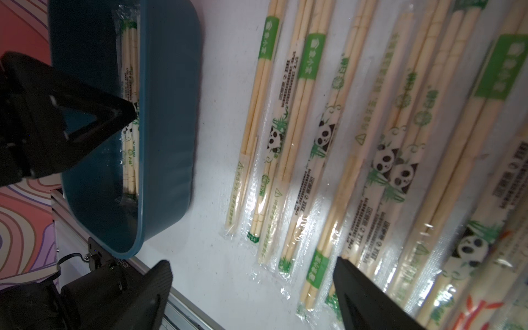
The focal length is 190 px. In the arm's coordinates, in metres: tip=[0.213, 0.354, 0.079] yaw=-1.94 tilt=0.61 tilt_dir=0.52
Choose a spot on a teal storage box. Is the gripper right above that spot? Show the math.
Teal storage box: at (79, 22)
Where the gripper would land: (296, 224)
Offset right in the image: about -0.237 m
Offset up in the image: about 0.187 m
Image right, in the arm's axes = (cos(yaw), sin(yaw)) = (cos(-1.94), sin(-1.94)) = (-0.361, -0.933)
Image up, in the arm's axes = (-sin(yaw), cos(yaw)) = (0.933, -0.361)
Move = offset right * image right + offset up * image up = -0.237 * (-0.361, -0.933) + 0.187 * (0.933, -0.361) = (0.260, 0.154) m
New position = tip + move = (0.213, 0.354) + (0.260, 0.154) = (0.473, 0.508) m
Length of the move = sqrt(0.260^2 + 0.154^2) = 0.302 m
Lined up (within 0.02 m)? 0.302 >= 0.02, so no
